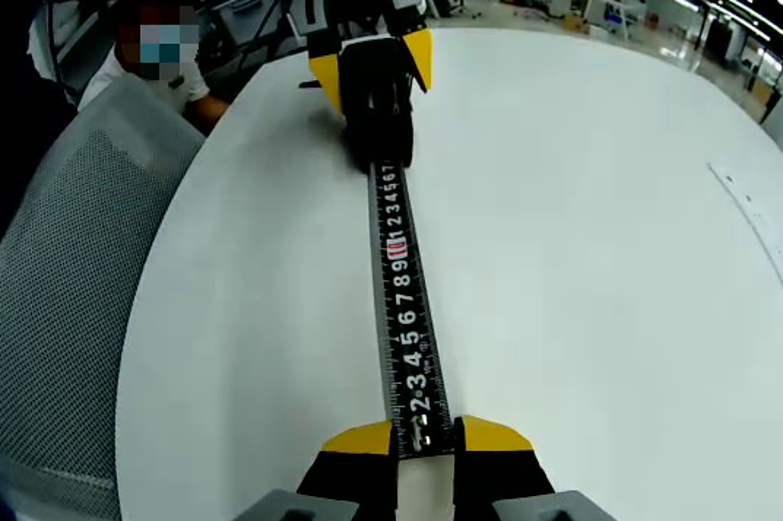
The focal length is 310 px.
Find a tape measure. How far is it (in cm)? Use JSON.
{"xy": [414, 384], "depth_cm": 12.3}
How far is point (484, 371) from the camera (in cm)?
13.7
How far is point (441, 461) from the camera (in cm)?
11.5
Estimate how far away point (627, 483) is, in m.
0.100
